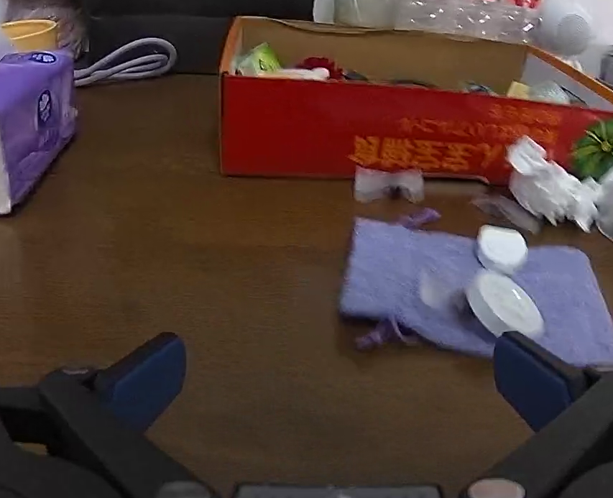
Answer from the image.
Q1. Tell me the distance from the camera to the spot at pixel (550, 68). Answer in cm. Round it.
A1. 49

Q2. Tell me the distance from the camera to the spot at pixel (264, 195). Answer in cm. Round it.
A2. 34

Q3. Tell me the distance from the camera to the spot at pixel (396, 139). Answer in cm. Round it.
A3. 34

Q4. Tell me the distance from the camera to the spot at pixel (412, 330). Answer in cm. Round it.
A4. 24

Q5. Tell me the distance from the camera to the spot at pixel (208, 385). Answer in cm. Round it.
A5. 20

